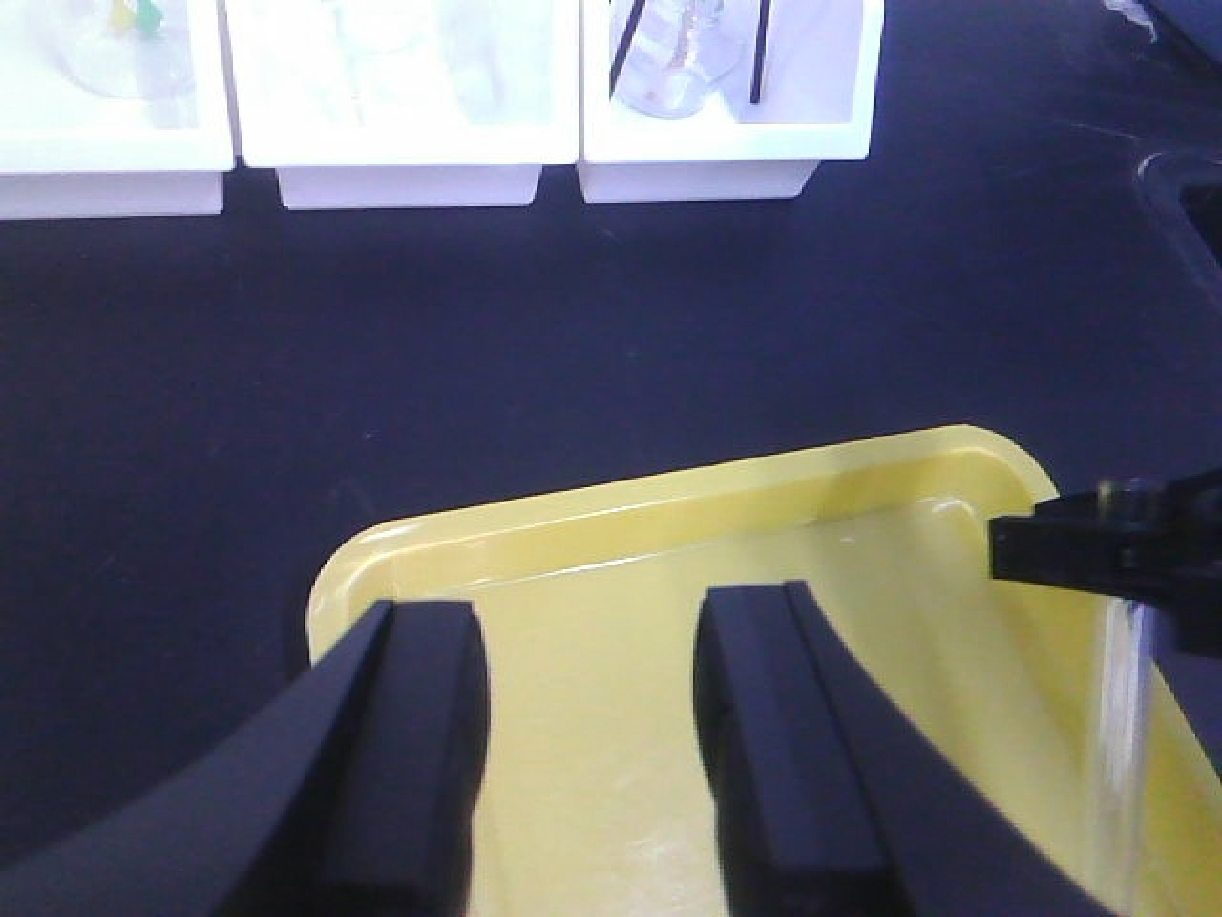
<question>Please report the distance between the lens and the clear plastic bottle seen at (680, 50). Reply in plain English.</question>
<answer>Looking through the camera, the clear plastic bottle seen at (680, 50) is about 0.538 meters away.</answer>
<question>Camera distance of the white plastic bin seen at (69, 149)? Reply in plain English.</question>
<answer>The distance between the lens and the white plastic bin seen at (69, 149) is 0.406 meters.</answer>
